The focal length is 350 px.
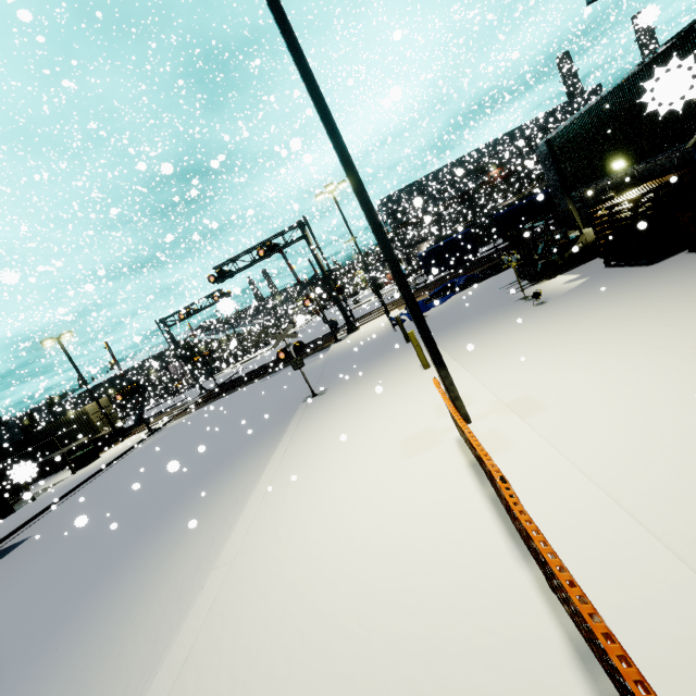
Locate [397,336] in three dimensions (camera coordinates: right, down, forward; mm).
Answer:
(2333, -538, 16406)

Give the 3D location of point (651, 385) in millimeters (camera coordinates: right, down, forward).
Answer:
(4336, 535, 4965)

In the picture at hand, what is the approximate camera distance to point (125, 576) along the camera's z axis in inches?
286

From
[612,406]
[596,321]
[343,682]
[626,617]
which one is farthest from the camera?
[596,321]

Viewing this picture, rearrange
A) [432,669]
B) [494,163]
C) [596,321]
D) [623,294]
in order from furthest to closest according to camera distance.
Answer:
[494,163], [623,294], [596,321], [432,669]

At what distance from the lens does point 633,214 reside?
9.53 m

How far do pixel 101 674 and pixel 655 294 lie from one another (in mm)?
12221

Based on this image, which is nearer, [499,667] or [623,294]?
[499,667]

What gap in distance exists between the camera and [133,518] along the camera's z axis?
416 inches

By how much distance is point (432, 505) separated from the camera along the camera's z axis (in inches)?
178

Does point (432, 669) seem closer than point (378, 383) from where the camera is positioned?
Yes

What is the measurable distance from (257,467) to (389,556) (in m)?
6.44

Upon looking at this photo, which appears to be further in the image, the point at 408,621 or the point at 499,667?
the point at 408,621

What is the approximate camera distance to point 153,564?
7172mm

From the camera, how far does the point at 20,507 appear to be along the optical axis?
22.1 metres

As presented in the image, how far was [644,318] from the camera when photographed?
7008 millimetres

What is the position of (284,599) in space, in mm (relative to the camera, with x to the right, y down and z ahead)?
(-768, 3038, 4199)

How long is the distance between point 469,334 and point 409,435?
626 centimetres

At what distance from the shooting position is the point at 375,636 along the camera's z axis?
324 cm

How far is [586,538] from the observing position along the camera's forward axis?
3182 millimetres

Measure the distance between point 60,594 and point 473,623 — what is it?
970 cm

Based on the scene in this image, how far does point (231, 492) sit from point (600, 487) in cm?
795

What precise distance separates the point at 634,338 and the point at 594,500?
4.38 m
